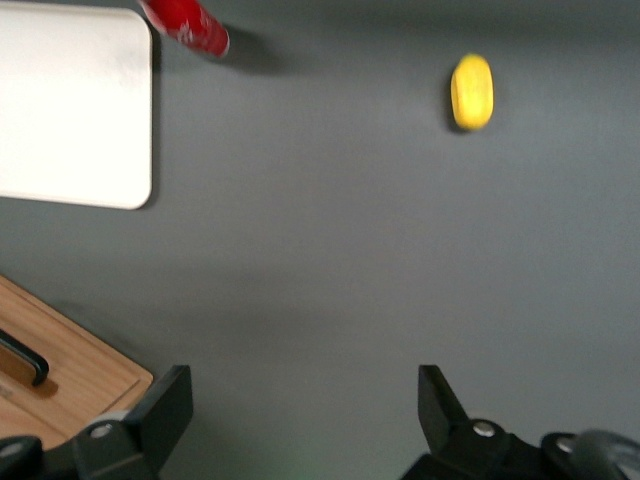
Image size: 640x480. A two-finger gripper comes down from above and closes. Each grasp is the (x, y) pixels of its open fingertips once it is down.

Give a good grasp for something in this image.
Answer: [[441, 96], [494, 92]]

